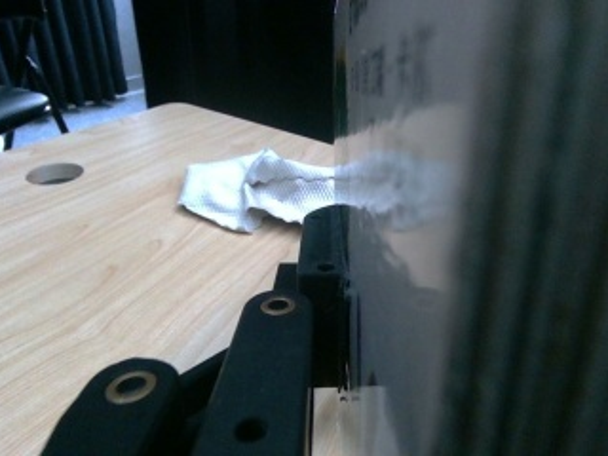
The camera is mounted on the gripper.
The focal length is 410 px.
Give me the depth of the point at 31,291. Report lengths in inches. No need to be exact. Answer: 11
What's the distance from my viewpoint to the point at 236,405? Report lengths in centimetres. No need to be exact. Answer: 6
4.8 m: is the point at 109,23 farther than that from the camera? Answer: No.
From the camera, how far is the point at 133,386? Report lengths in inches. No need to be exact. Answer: 3
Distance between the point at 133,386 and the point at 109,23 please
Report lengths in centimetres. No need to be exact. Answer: 266
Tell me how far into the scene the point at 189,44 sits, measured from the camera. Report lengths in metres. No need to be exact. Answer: 1.26
